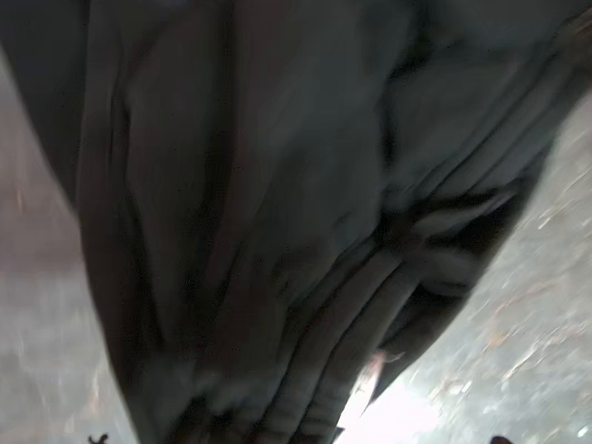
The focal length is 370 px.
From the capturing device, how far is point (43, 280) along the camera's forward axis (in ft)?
0.736

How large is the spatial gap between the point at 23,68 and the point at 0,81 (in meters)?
0.018

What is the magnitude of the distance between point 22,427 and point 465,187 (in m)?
0.296

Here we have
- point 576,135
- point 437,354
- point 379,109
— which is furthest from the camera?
point 576,135

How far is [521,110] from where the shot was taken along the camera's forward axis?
8.98 inches

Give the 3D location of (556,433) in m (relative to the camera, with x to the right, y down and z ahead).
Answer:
(0.193, 0.147, 0.269)

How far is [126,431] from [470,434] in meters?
0.231

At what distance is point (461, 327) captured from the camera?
0.264 meters

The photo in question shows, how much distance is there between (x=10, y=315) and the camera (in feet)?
0.721

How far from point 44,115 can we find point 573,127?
36.9 cm

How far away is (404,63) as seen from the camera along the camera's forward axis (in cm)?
23.1

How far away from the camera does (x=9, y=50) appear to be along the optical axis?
0.228 meters

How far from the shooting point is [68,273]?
227 millimetres

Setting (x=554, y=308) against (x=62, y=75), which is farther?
(x=554, y=308)

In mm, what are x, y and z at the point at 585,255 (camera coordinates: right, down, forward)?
(222, 24, 286)

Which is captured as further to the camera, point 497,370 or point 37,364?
point 497,370

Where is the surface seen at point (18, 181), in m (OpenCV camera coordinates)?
(-0.165, -0.022, 0.227)

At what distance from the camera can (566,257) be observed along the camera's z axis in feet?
0.929

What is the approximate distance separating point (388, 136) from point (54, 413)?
0.815 ft

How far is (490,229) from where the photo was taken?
235 mm

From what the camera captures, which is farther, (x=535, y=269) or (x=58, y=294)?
(x=535, y=269)

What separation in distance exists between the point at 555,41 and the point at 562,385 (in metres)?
0.223

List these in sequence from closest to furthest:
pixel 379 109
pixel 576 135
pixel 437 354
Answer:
1. pixel 379 109
2. pixel 437 354
3. pixel 576 135
